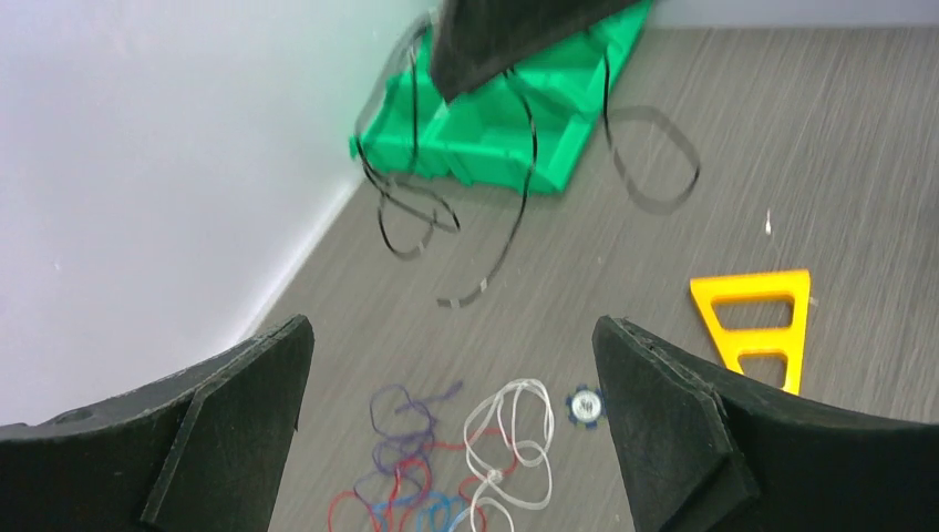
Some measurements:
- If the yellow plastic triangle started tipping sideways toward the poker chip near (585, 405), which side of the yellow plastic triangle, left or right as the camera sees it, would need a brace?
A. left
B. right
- A
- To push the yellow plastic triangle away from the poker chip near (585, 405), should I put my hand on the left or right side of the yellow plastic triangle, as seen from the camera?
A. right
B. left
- B
